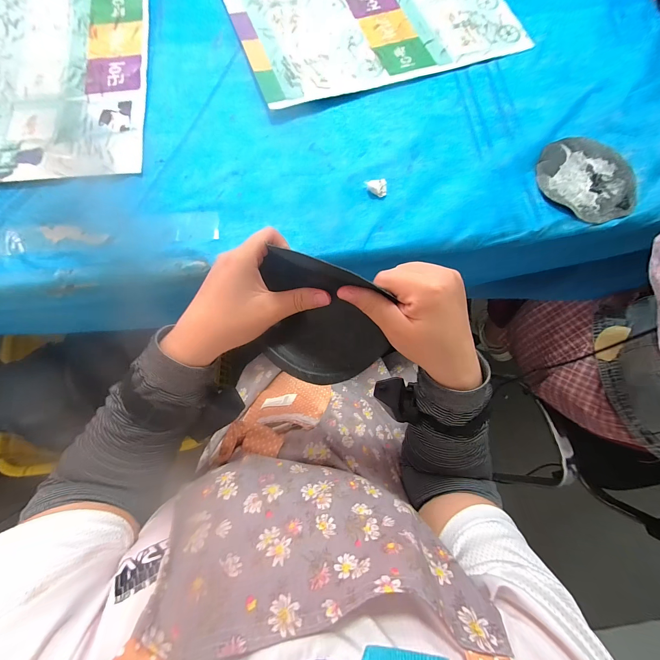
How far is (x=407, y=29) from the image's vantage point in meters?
0.490

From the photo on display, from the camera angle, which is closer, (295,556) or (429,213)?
(295,556)

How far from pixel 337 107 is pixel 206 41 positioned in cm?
25.8

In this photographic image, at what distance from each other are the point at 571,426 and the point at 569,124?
0.624m

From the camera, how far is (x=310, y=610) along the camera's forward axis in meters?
0.180

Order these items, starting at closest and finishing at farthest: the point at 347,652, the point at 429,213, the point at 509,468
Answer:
the point at 347,652, the point at 429,213, the point at 509,468

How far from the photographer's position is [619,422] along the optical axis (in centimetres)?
51.0

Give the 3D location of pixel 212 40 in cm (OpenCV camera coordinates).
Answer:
(-19.7, -48.6, 47.9)

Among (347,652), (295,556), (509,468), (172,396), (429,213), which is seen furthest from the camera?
(509,468)

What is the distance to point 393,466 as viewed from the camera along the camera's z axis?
1.263 feet

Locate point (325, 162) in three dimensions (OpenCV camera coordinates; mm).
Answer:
(-6, -248, 424)

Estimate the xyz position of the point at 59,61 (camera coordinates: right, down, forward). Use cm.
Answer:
(-43.8, -43.4, 46.2)

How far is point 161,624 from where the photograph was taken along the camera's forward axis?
0.162 metres

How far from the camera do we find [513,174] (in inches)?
16.43

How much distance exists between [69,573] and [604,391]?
0.765 meters

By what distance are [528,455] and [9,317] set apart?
1335 mm

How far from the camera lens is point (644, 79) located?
46.0cm

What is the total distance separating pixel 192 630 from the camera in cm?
16.2

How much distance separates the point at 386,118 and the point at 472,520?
0.538 meters

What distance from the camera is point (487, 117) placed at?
45.2cm

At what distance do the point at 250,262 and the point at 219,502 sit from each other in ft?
0.675

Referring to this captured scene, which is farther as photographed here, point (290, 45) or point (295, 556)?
point (290, 45)

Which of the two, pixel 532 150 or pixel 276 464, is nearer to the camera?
pixel 276 464
